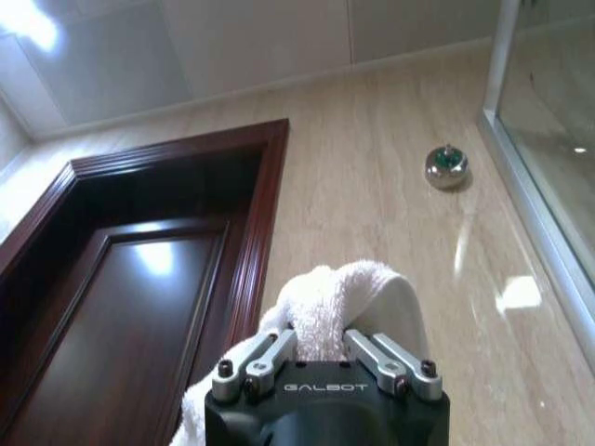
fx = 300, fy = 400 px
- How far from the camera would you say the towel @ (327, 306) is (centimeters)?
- 17.8cm
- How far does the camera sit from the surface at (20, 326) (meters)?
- 0.881m
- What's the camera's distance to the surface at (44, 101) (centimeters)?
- 134.8cm
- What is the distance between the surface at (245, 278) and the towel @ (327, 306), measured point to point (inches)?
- 19.8in
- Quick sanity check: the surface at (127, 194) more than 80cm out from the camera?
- yes
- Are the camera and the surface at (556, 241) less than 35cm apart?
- no
